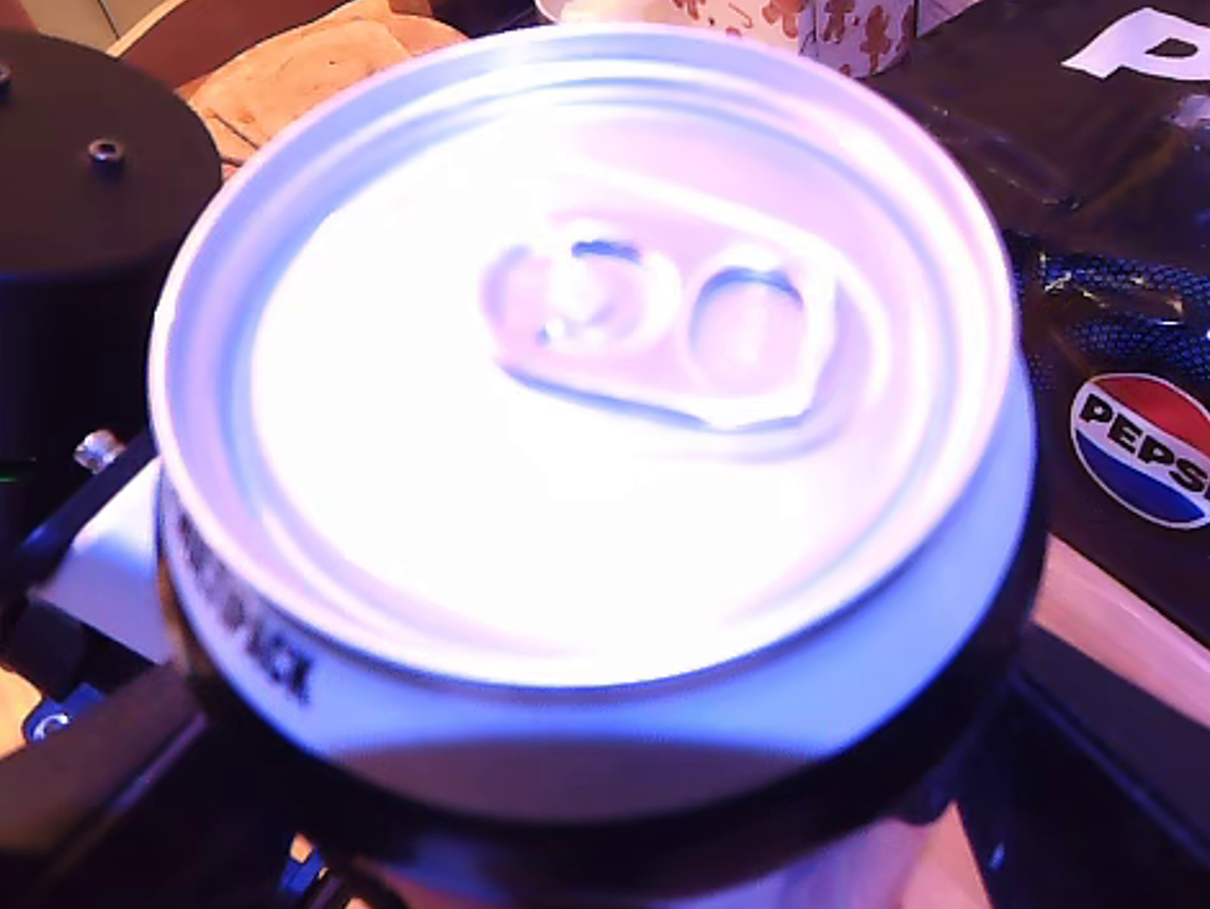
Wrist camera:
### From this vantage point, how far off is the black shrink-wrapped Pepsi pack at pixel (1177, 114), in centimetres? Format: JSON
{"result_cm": 43.6}

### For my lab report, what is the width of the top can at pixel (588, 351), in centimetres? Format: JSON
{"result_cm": 6.0}

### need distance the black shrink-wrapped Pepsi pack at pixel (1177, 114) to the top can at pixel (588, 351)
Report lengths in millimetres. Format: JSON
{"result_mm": 421}

